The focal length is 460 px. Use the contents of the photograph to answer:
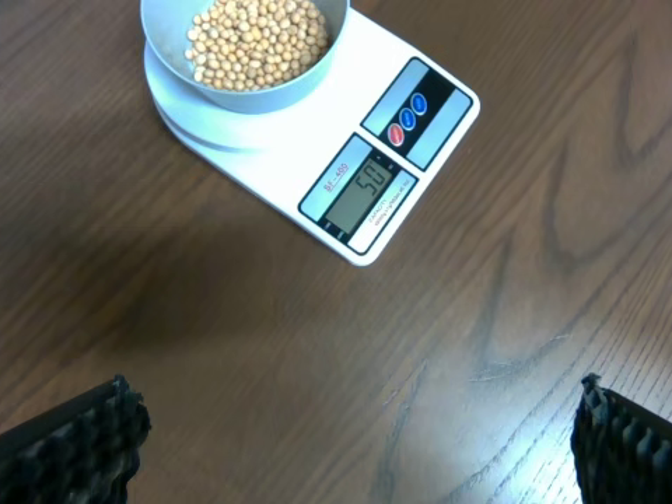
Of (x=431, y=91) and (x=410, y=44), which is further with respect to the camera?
(x=410, y=44)

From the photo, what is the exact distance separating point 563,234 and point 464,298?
0.087 m

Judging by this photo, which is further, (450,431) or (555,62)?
(555,62)

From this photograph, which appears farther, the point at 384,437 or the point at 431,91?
the point at 431,91

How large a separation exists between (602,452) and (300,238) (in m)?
0.252

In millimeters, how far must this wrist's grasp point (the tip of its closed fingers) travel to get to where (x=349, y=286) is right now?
216

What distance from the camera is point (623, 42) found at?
0.344 m

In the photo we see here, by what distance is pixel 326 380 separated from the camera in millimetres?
298

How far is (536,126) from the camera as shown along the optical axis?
13.02 inches

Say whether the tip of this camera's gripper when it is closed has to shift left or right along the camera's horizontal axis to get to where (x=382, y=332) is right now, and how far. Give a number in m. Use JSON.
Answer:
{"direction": "right", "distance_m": 0.027}

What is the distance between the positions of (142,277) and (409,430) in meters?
0.205

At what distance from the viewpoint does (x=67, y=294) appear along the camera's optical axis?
315 millimetres

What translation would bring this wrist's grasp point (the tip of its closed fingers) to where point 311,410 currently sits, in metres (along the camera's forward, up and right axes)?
(0.200, -0.069, -0.020)

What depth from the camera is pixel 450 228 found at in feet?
1.038

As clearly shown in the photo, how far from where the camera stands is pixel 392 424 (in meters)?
0.291

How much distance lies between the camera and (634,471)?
74 millimetres

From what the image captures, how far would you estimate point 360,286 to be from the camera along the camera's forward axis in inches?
12.21

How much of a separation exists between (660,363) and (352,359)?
0.210m

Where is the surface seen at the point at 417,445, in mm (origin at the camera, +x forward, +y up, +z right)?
(288, -124, 53)

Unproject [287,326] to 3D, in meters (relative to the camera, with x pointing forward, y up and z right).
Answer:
(0.306, -0.050, -0.032)

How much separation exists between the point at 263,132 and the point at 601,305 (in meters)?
0.257

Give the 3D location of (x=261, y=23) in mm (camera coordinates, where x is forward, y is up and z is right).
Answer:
(294, 147, -48)

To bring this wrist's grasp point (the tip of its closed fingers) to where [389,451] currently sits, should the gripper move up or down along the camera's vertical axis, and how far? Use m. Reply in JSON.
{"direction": "down", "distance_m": 0.094}

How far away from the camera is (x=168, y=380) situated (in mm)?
302

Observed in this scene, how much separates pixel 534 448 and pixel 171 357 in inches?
9.59

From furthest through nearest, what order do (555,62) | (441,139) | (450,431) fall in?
1. (555,62)
2. (441,139)
3. (450,431)

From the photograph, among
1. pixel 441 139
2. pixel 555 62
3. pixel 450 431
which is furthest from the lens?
pixel 555 62
